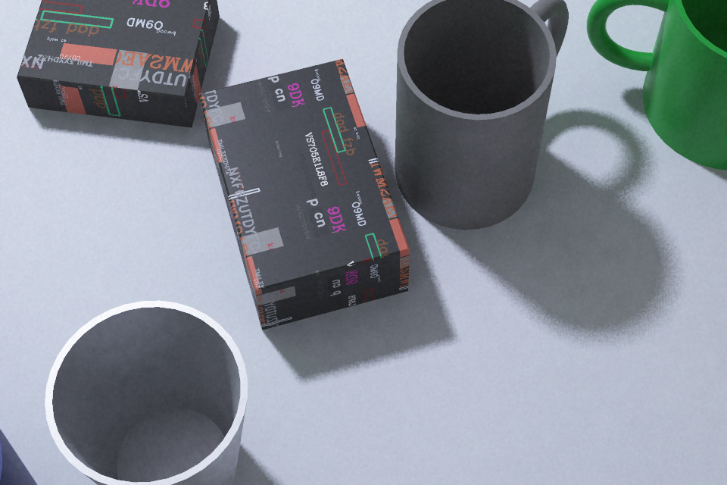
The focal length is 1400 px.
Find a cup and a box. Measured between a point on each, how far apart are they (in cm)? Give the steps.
Cup: at (149, 398), depth ~ 65.0 cm
Box: at (305, 194), depth ~ 67.0 cm
Offset in the image plane ~ 11.9 cm
Depth offset = 67.0 - 65.0 = 2.0 cm
Total distance = sqrt(offset in the image plane**2 + depth offset**2) = sqrt(11.9**2 + 2.0**2) = 12.1 cm
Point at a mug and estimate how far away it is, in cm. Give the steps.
Pixel: (475, 78)
Edges: (396, 112), (545, 115)
Size in the image = sqrt((545 - 396)**2 + (115 - 112)**2) = 149 px
Physical size ~ 7.0 cm
Depth = focal length * physical size / size in the image = 1400 * 7.0 / 149 = 65.8 cm
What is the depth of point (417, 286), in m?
0.696
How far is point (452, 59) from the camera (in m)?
0.698
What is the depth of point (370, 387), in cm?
67.1
